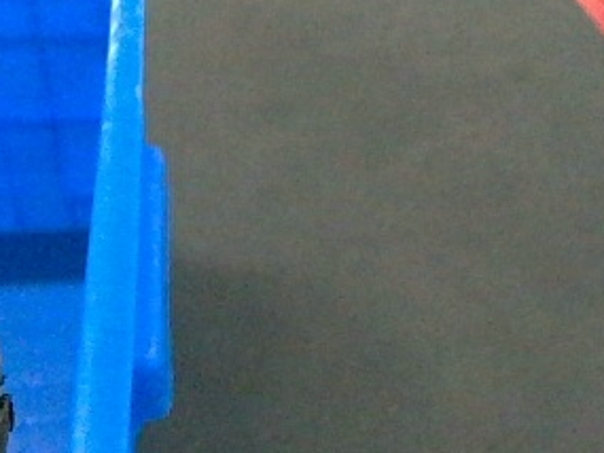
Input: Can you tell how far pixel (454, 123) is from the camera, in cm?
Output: I'd say 61.3 centimeters.
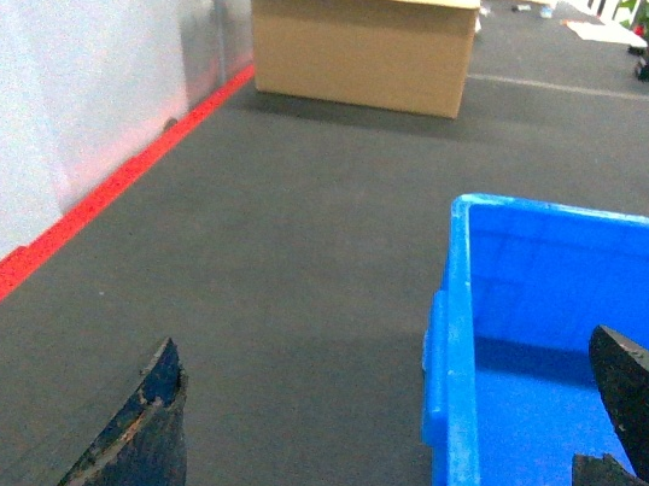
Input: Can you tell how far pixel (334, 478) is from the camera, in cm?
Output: I'd say 38.3 centimeters.
